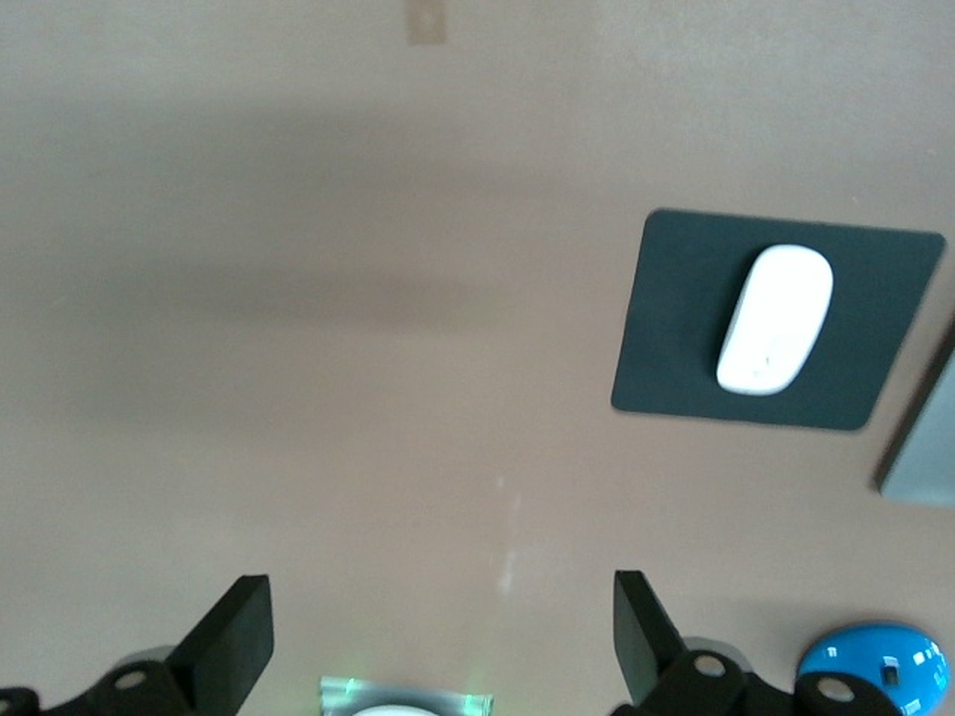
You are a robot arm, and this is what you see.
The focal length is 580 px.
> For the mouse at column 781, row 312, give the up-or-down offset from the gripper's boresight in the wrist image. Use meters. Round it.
up by 0.08
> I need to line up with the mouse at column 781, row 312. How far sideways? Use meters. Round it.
right by 0.22
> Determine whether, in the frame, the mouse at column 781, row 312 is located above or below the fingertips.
above
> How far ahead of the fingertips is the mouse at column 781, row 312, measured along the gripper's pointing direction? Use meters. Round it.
0.24
